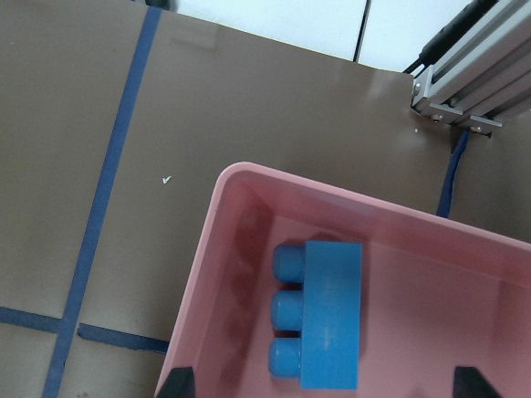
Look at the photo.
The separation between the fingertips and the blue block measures 115 millimeters.
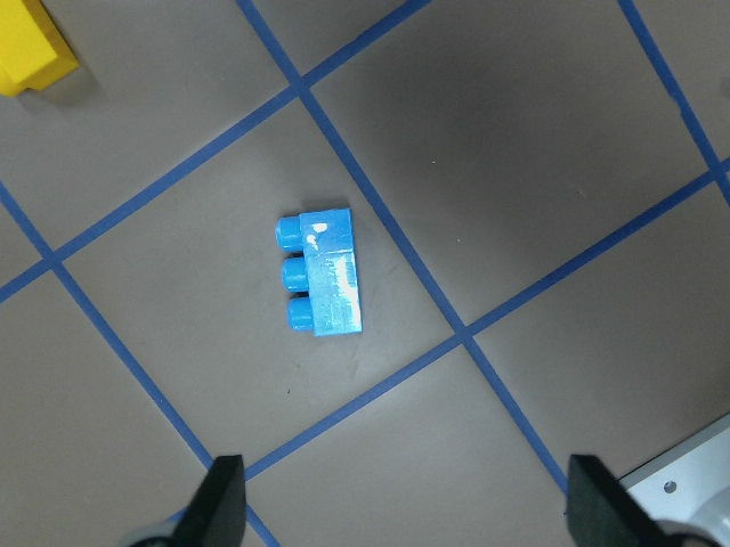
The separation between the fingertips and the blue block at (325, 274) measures 246 millimeters.
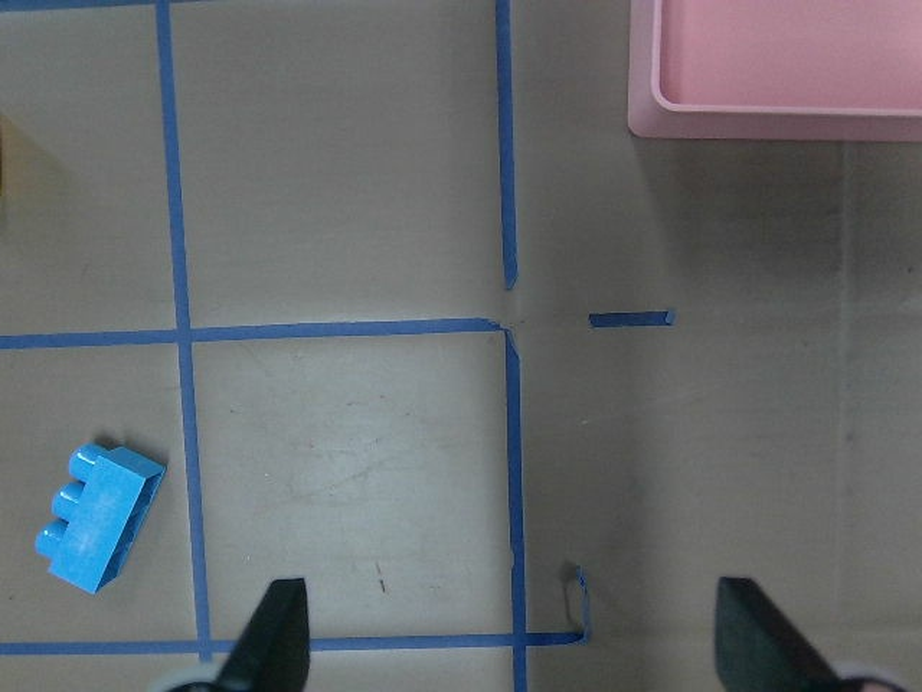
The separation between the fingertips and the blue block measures 414 millimeters.
